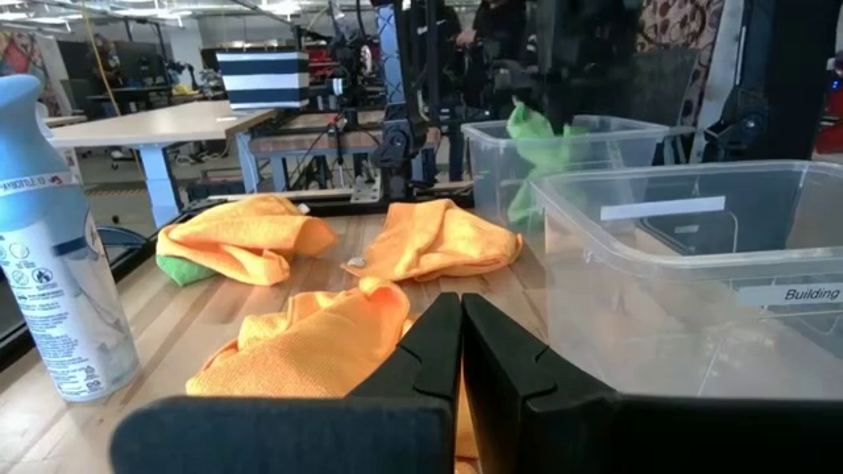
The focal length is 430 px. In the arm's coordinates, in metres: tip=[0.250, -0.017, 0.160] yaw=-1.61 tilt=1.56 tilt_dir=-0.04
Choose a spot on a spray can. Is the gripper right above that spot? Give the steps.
Spray can: pixel (54, 261)
Going straight down, the gripper lands: below the picture
Error right in the picture ≈ -0.277 m
Error up in the picture ≈ 0.179 m
Picture right, in the arm's axes = (cos(yaw), sin(yaw)) = (cos(-1.61), sin(-1.61)) = (-0.039, -0.999)
Picture up, in the arm's axes = (-sin(yaw), cos(yaw)) = (0.999, -0.039)
Move = error right * picture right + error up * picture up = -0.277 * (-0.039, -0.999) + 0.179 * (0.999, -0.039) = (0.190, 0.270) m
Goal = tip + move = (0.250, -0.017) + (0.190, 0.270) = (0.440, 0.253) m
Length of the move = sqrt(0.190^2 + 0.270^2) = 0.330 m
Lined up (within 0.02 m)? 0.330 >= 0.02, so no
